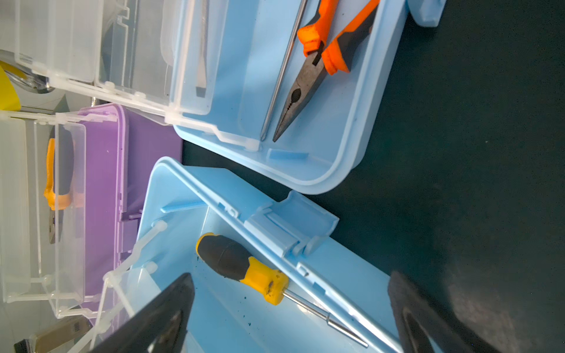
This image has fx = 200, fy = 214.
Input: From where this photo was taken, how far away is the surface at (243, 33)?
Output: 7.8 inches
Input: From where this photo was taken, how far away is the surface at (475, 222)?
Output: 5.0 inches
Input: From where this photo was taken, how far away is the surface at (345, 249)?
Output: 6.1 inches
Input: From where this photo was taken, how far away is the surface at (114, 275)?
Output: 7.2 inches
